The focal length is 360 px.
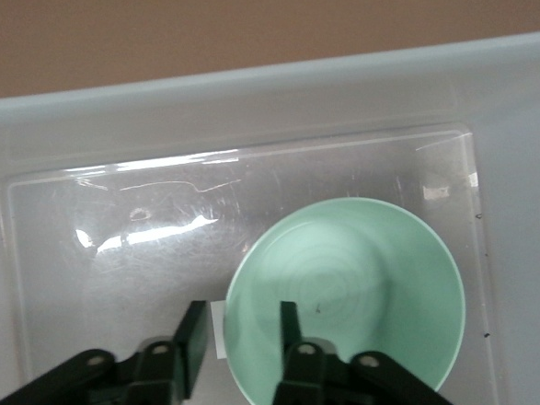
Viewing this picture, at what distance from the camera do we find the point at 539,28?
232 mm

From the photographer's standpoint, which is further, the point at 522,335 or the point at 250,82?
the point at 522,335

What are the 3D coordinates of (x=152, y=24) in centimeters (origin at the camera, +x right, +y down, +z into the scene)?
(-7.6, -11.5, 22.6)

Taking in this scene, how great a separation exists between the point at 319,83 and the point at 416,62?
3.5 centimetres

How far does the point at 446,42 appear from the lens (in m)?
0.23

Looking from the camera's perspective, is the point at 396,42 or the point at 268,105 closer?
the point at 268,105

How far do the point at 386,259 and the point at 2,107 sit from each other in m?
0.19

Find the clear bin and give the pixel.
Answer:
(244, 97)

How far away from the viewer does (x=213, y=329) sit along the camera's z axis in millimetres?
223

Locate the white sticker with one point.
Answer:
(217, 328)

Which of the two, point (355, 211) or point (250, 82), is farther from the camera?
point (355, 211)

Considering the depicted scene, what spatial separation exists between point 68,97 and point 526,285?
263 millimetres

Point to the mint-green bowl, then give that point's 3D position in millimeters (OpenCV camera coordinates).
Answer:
(362, 290), at (57, 54, 219)

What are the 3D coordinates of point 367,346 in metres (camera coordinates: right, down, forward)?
(0.059, 0.088, 0.218)

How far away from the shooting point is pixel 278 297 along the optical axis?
21.8 cm

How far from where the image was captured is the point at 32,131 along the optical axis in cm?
14.6

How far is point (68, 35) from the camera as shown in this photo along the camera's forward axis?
0.737 feet

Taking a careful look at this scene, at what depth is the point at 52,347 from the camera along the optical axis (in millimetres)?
220

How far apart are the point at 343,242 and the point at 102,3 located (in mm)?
216

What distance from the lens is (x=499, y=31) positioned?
23.2 cm
